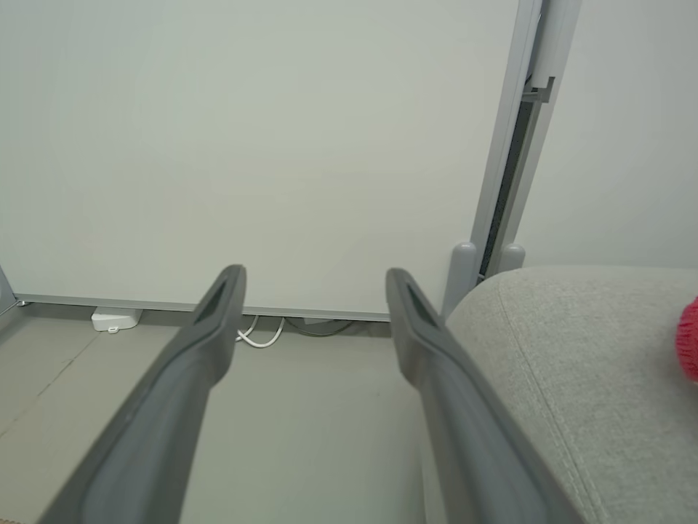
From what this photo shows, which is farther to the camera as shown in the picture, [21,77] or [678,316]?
[21,77]

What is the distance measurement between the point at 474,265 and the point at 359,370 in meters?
0.286

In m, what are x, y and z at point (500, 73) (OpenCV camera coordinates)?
(0.206, -0.257, 0.497)

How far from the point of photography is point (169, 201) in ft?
1.954

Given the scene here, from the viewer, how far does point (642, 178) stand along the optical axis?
56.5 centimetres

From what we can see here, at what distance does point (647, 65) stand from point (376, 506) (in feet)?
2.273

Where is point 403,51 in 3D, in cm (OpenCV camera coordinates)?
(7.3, -28.5, 48.4)

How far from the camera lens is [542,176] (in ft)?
1.867

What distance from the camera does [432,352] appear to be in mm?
79

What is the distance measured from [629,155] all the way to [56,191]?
3.098 feet

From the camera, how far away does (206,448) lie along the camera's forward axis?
525 millimetres

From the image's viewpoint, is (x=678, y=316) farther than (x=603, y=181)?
No

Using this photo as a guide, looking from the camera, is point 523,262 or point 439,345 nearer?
point 439,345

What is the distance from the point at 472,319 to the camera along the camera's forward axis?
34.6 cm

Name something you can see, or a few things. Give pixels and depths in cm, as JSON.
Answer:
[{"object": "white partition panel", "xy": [220, 145], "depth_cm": 54.8}, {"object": "seat", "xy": [583, 348], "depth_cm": 25.4}]

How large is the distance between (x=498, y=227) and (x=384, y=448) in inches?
15.85

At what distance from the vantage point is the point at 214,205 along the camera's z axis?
0.599 meters

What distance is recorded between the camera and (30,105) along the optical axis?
515 millimetres
